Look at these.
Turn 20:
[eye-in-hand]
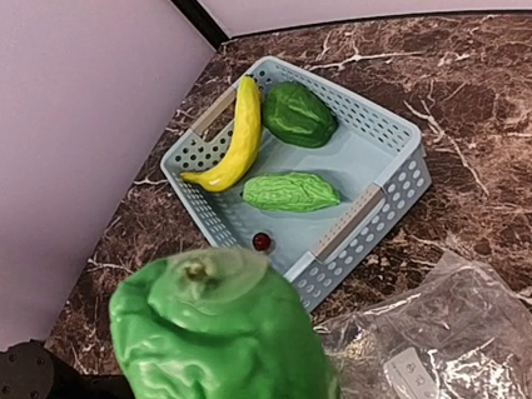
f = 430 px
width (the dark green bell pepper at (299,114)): 10.0 cm.
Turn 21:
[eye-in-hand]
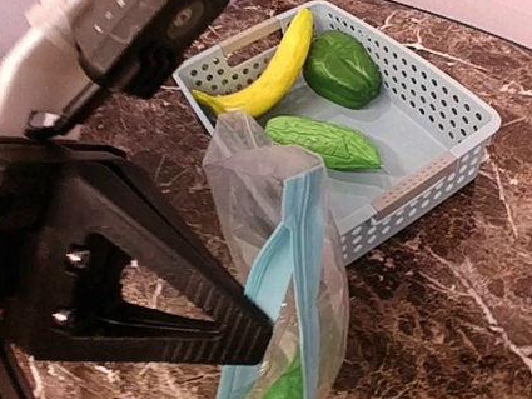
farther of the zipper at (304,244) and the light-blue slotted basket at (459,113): The light-blue slotted basket.
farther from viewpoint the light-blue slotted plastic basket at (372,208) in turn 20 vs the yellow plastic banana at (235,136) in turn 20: The yellow plastic banana.
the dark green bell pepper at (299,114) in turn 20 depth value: 50.0 cm.
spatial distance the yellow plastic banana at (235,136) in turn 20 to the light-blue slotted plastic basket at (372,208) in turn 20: 22.2 cm.
